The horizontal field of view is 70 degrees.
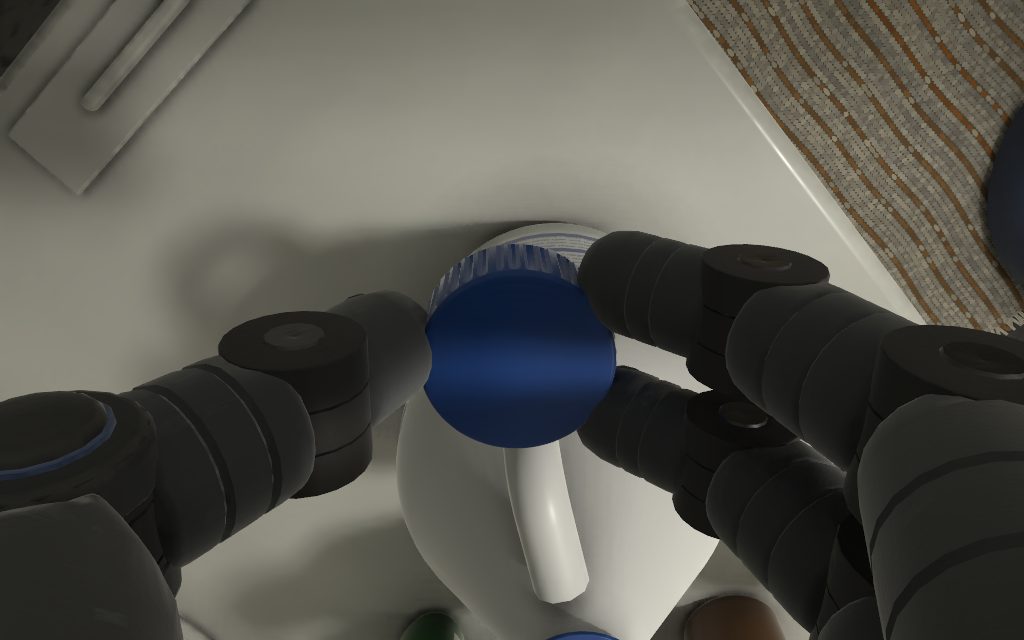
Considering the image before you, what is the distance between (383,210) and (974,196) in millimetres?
1291

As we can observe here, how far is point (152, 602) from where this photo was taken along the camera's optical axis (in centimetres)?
7.5

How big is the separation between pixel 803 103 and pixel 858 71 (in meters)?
0.10

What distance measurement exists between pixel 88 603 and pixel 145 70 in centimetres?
40.2

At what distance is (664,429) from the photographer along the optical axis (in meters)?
0.14

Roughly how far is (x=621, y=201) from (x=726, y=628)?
31.3cm

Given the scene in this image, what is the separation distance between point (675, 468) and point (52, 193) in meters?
0.43

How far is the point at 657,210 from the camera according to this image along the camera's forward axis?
43.2cm

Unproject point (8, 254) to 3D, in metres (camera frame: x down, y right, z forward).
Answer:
(-0.040, -0.309, 0.450)

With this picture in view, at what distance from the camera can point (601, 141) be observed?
16.41 inches

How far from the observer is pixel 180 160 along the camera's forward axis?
1.394 ft

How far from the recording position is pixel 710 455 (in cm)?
13.2

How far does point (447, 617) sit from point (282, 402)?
1.600ft

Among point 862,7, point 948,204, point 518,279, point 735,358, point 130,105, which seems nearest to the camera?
point 735,358

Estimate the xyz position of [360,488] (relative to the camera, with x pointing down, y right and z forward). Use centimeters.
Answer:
(11.8, -10.6, 51.5)

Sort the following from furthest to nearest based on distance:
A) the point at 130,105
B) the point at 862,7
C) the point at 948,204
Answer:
the point at 948,204 → the point at 862,7 → the point at 130,105

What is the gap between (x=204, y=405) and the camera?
10.3 centimetres

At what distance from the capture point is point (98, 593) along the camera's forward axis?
7.0cm

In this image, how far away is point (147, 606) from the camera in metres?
0.07

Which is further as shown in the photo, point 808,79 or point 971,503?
point 808,79

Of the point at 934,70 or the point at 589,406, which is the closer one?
the point at 589,406

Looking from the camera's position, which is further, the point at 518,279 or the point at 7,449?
the point at 518,279

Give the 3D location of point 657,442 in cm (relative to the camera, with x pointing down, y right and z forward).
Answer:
(2.3, 2.8, 14.1)
